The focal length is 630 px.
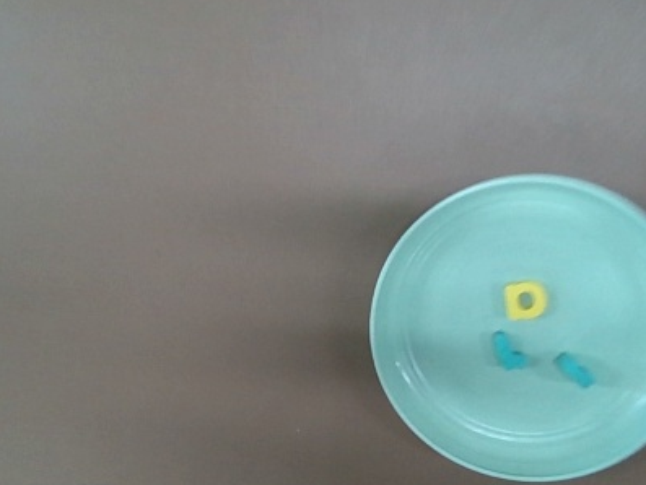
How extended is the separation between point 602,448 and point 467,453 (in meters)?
0.085

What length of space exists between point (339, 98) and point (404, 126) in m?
0.046

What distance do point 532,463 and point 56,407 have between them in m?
0.369

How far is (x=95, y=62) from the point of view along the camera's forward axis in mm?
449

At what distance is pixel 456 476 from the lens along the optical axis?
17.29 inches

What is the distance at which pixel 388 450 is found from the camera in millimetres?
448

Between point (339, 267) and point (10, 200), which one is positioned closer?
point (339, 267)

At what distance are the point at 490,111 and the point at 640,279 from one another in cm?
13.8

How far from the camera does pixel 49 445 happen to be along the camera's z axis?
1.698 ft

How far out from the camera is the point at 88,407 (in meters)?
0.502

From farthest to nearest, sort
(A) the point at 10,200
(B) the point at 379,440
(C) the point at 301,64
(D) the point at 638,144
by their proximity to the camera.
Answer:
(A) the point at 10,200 > (B) the point at 379,440 > (C) the point at 301,64 > (D) the point at 638,144

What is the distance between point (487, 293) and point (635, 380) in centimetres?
10.7

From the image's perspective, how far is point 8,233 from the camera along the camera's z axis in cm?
49.1

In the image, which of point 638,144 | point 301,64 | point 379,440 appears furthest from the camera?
point 379,440

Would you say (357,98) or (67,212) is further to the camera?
(67,212)

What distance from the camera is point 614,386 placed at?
0.395 m

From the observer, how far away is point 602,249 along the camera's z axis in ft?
1.261

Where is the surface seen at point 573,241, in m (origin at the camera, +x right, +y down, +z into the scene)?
(0.156, 0.000, 0.388)

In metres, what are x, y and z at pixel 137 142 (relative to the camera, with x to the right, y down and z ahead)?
(-0.131, -0.071, 0.452)

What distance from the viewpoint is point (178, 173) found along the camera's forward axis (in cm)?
44.9

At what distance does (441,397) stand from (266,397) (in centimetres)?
13.0

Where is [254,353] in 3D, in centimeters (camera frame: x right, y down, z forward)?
(-4.9, 8.1, 45.9)
